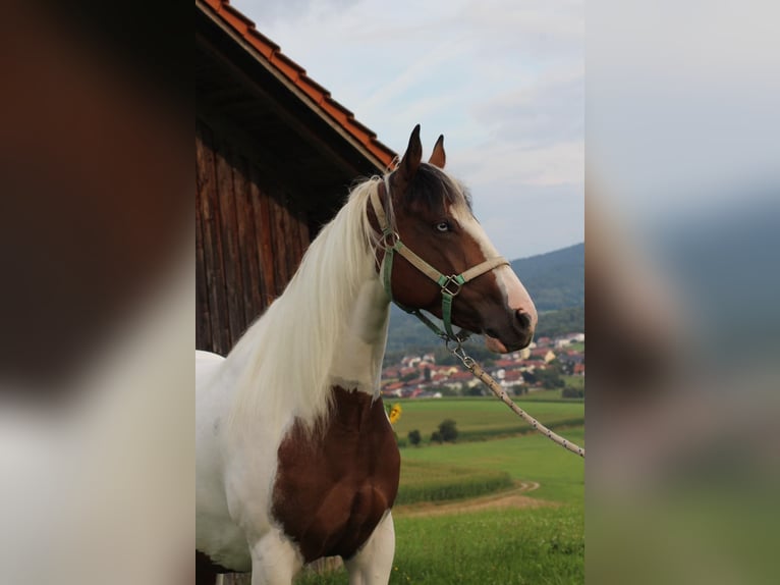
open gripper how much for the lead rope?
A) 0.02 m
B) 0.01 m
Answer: A
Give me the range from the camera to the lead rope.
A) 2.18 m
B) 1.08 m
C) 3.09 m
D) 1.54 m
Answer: C
